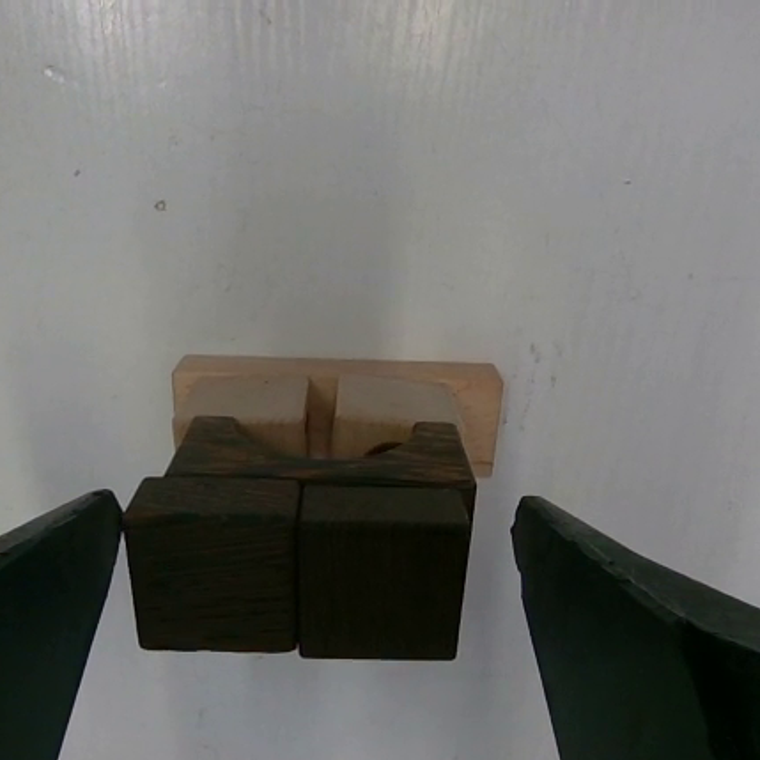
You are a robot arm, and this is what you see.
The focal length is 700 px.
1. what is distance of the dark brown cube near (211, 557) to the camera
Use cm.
12.0 cm
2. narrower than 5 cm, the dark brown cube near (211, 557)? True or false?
true
